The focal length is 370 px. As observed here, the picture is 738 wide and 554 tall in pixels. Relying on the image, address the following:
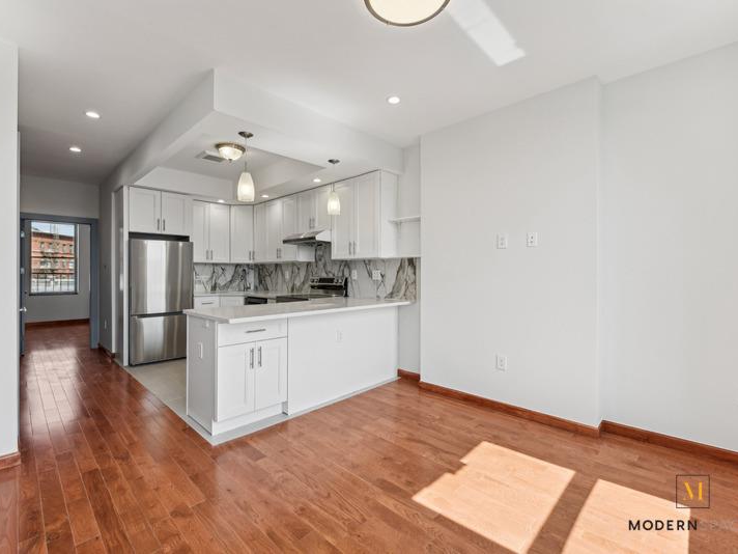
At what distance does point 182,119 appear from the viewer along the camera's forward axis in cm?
303

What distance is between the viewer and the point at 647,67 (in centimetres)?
264

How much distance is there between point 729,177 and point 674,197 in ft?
0.94

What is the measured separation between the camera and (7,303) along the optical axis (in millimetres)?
2274

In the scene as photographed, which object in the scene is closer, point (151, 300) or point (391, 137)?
point (391, 137)

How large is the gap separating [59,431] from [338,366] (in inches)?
85.8

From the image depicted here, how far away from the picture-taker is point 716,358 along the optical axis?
95.2 inches

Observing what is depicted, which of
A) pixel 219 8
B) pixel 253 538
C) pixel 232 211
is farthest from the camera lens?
pixel 232 211

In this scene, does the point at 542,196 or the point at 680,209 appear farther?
the point at 542,196

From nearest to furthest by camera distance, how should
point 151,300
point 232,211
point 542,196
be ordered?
point 542,196
point 151,300
point 232,211

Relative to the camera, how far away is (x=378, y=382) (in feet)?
13.0

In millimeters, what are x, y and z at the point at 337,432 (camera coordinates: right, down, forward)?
(-238, 1162, 2765)

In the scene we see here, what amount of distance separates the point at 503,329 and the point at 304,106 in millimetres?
2581

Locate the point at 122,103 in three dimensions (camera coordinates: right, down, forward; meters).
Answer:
(-2.09, -1.47, 3.12)

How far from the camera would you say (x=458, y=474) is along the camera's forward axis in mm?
2197

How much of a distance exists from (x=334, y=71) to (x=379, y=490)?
107 inches

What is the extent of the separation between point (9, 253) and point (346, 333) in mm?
2486

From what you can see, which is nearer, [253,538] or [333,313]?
[253,538]

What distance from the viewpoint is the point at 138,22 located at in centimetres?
214

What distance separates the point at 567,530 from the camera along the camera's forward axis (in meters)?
1.72

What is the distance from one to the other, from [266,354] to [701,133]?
11.3 ft

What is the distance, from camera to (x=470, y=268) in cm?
346

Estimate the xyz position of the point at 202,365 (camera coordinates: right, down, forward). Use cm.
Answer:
(-127, 68, 282)
